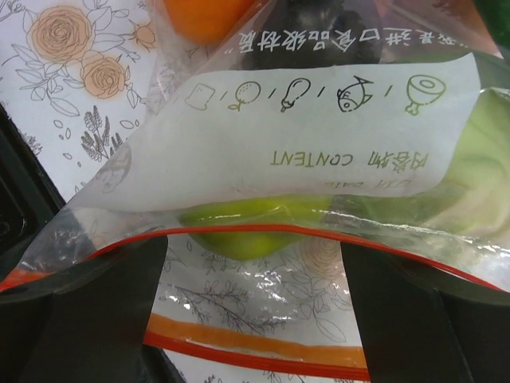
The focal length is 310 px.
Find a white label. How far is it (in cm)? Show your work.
Location: (351, 129)
Edges: (272, 70), (281, 194)
Span in pixels = sqrt((281 - 272)^2 + (194 - 70)^2) = 124 px
Physical span ≈ 4.2 cm
Depth = focal length * physical span / span in pixels = 310 * 4.2 / 124 = 10.5 cm
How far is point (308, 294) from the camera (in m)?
0.183
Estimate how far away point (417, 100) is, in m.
0.098
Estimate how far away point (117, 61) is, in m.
0.197
